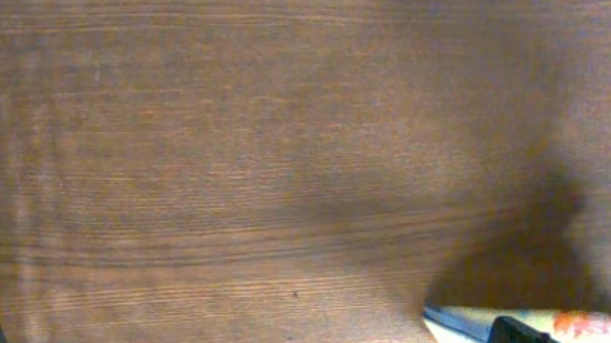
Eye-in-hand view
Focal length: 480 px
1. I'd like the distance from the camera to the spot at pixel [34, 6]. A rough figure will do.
about 12 inches
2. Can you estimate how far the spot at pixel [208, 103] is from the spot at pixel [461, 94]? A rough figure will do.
about 7 inches
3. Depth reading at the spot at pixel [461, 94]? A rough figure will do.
about 14 inches
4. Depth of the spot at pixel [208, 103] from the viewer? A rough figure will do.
about 13 inches
